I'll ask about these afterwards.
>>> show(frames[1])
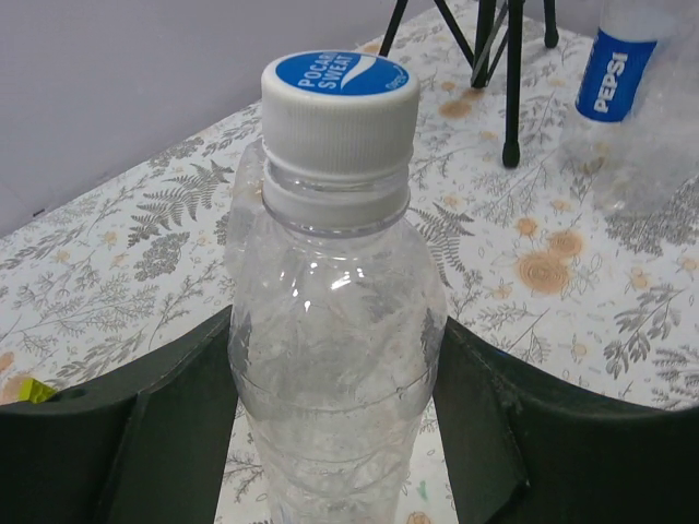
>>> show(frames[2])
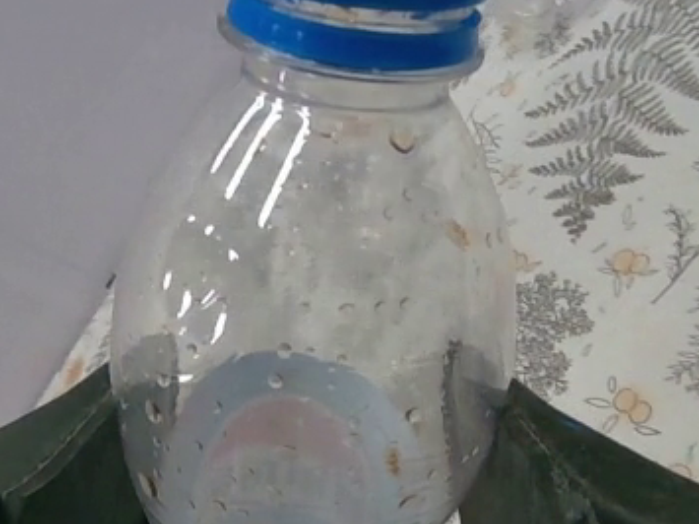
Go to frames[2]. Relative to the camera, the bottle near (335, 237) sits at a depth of 89 mm.
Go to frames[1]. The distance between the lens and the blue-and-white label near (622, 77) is 360 mm.
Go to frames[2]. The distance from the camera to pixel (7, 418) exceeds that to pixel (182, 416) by 604 mm.
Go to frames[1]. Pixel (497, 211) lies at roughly 437 mm from the camera.
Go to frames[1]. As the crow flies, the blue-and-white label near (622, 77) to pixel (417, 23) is 433 mm.
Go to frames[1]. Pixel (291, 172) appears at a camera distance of 77 mm.
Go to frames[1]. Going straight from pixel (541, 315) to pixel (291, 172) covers 343 mm.
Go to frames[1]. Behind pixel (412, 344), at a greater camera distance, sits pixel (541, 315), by 266 mm.
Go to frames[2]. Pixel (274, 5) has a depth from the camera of 81 mm.
